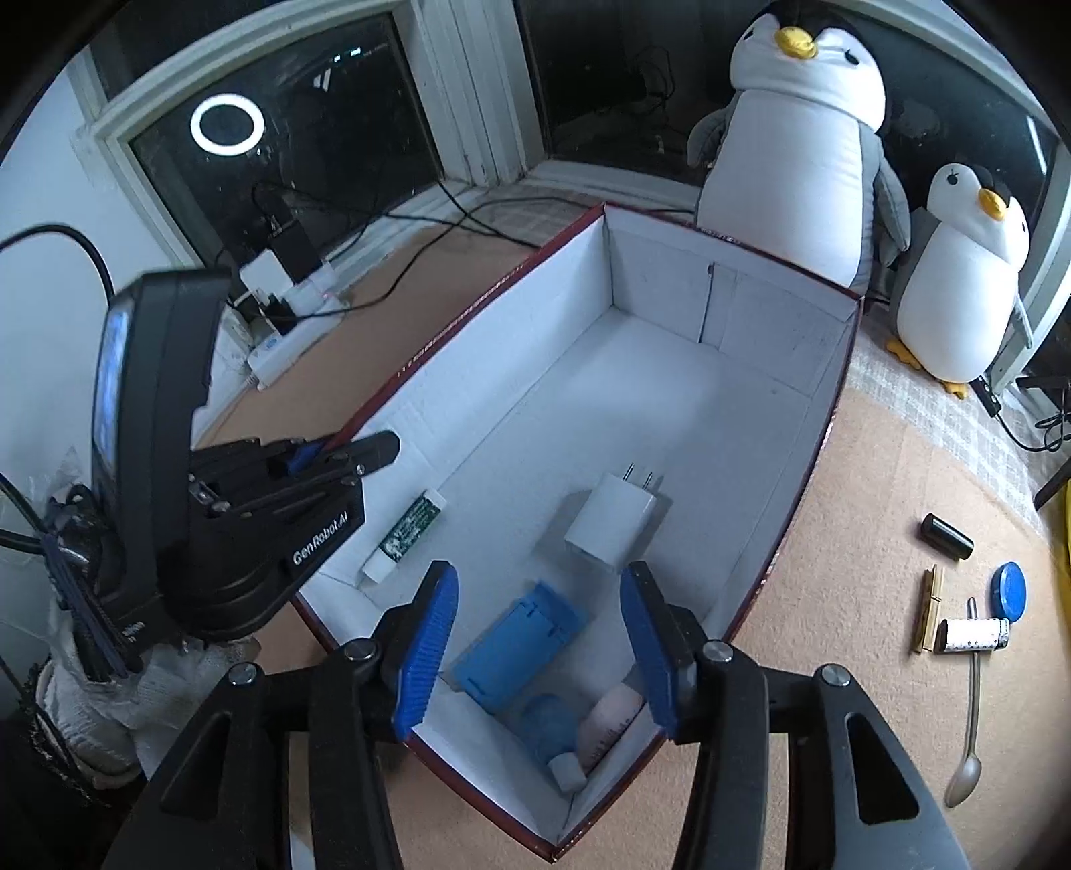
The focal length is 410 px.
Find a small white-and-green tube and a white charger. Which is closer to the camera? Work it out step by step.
Small white-and-green tube: at (405, 536), depth ≈ 25.0 cm
White charger: at (616, 519), depth ≈ 22.4 cm
Depths: 22.4 < 25.0
Answer: white charger
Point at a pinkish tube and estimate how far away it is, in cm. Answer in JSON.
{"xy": [606, 727], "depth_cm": 17.2}
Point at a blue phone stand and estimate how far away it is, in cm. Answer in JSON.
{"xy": [516, 646], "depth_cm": 21.3}
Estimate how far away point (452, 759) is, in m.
0.118
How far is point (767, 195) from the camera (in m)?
0.242
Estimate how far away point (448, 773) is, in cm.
10.9
